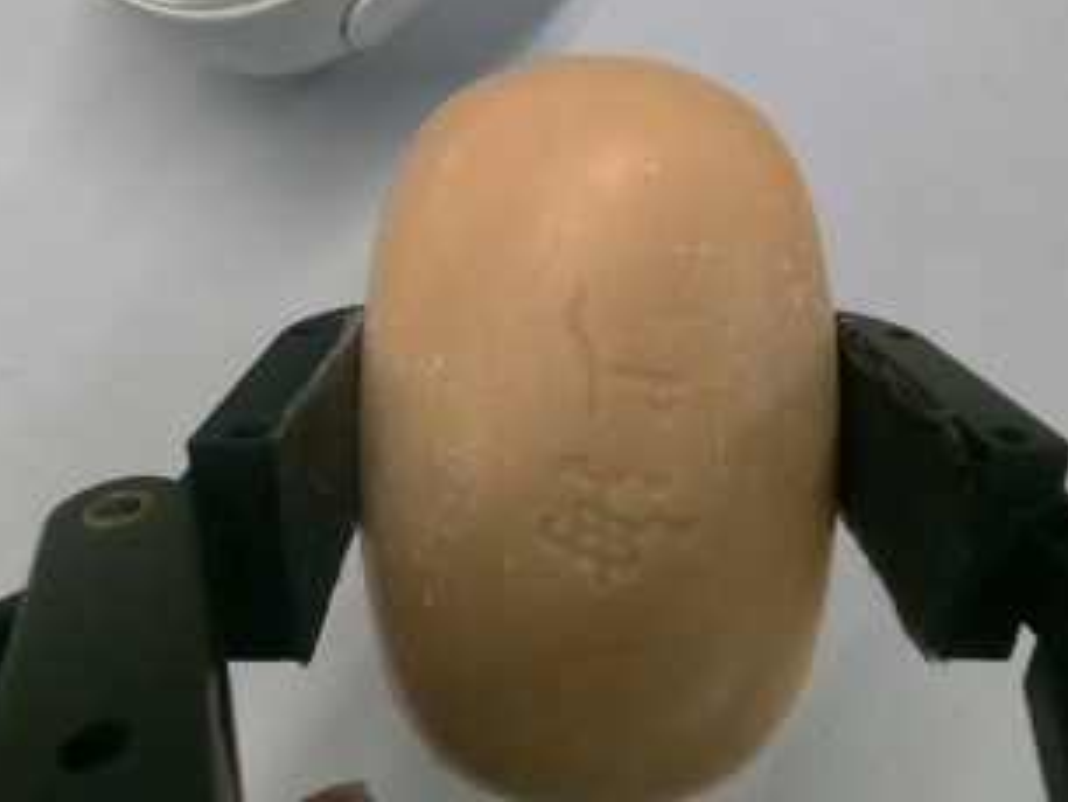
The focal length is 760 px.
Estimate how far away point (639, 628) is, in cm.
7.6
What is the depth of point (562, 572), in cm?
7.5
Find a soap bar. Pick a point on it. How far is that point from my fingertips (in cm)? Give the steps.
Where the fingertips would meet: pixel (580, 349), depth ≈ 10.8 cm
Soap bar: pixel (600, 404), depth ≈ 7.5 cm
Ahead = object depth - fingertip depth = 7.5 - 10.8 = -3.3 cm
Right of the fingertips ≈ 0.1 cm
Down from the fingertips ≈ 0.7 cm
Straight-line distance = sqrt(ahead^2 + right^2 + down^2) = sqrt((-3.3)^2 + 0.1^2 + 0.7^2) = 3.4 cm
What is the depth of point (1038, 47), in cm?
19.7
